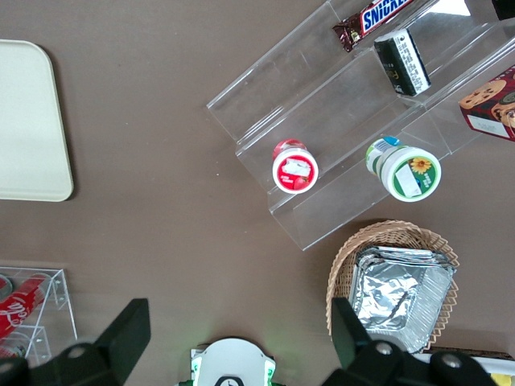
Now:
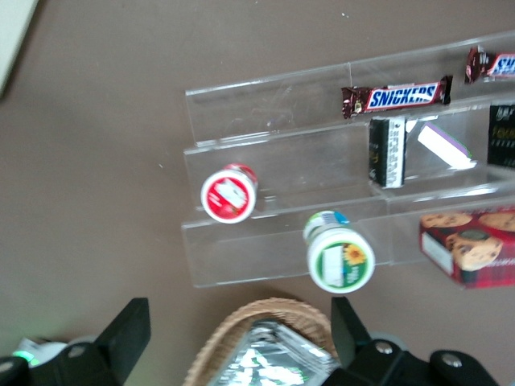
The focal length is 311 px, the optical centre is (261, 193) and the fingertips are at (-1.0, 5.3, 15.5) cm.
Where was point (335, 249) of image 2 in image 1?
[404, 168]
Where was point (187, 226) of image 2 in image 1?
[273, 210]
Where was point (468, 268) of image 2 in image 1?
out of view
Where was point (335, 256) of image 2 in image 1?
[406, 173]
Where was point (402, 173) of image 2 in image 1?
[425, 74]
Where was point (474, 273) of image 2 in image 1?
out of view
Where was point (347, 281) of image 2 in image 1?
[425, 187]
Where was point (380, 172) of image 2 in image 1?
[405, 84]
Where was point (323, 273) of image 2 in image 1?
[402, 191]
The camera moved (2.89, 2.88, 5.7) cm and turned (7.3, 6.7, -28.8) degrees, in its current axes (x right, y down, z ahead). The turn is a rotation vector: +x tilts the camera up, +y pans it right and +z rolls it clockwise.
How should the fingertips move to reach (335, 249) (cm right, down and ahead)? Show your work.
In image 1: (404, 168)
Lens distortion: small
With the camera's turn undone = (404, 168) rotated by (-7.3, -6.7, 28.8) degrees = (350, 267)
Shift in y = 267 - 249 = 18 px
Pixels from centre = 267 - 193 = 74 px
Depth = (focal length * move down - pixels from centre * move ahead) / shift = (311 * 2.88 - 74 * 5.7) / 18 = (895.68 - 421.8) / 18 = 473.88 / 18 = 26.3 cm
Right of the camera = (x - centre x) * depth / focal length = (335 - 261) * 26.3 / 311 = 6.3 cm
Down from the camera = (y - centre y) * depth / focal length = (249 - 193) * 26.3 / 311 = 4.7 cm
Offset = (right, down, depth) - fingertips = (6.3, 4.7, 26.3) - (-1.0, 5.3, 15.5) = (7.3, -0.6, 10.8) cm
Between the fingers? no
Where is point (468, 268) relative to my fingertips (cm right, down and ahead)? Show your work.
In image 1: out of view, so can't triangulate
Depth ~ 25.6 cm
Right of the camera ~ 17.3 cm
Down from the camera ~ 6.3 cm
Offset = (right, down, depth) - fingertips = (17.3, 6.3, 25.6) - (-1.0, 5.3, 15.5) = (18.3, 1.0, 10.1) cm
Between the fingers? no
